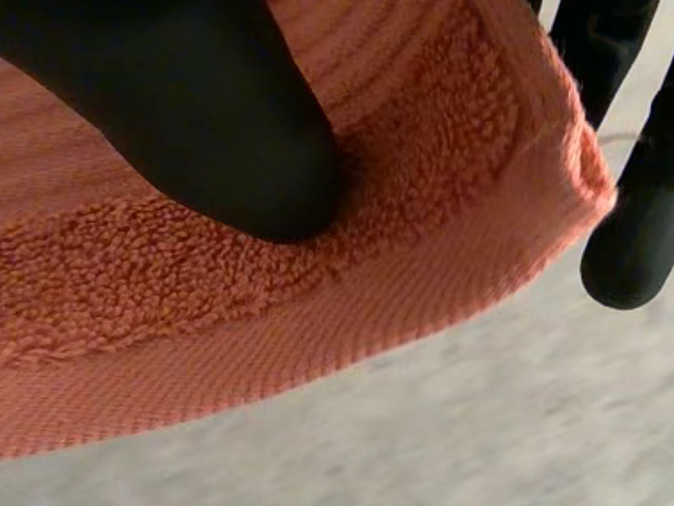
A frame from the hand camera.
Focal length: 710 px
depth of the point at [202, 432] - 0.560 metres
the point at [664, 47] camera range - 0.647 metres
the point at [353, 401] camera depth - 0.588 metres
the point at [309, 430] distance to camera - 0.580 metres
